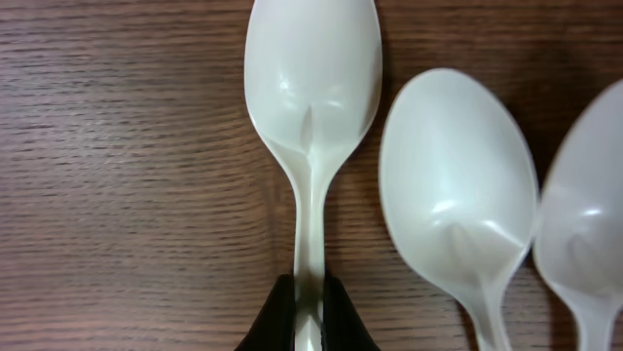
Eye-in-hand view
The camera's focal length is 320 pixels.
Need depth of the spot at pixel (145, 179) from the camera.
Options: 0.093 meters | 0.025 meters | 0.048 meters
0.093 meters

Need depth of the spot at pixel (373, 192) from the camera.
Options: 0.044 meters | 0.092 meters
0.092 meters

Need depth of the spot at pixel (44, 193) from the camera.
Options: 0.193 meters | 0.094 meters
0.094 meters

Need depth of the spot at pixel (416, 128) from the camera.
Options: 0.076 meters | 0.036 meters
0.076 meters

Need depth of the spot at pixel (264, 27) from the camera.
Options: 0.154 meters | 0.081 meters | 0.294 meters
0.081 meters

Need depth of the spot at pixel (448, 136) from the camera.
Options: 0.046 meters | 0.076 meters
0.076 meters

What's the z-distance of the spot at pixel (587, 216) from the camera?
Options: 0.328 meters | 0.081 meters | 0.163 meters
0.081 meters

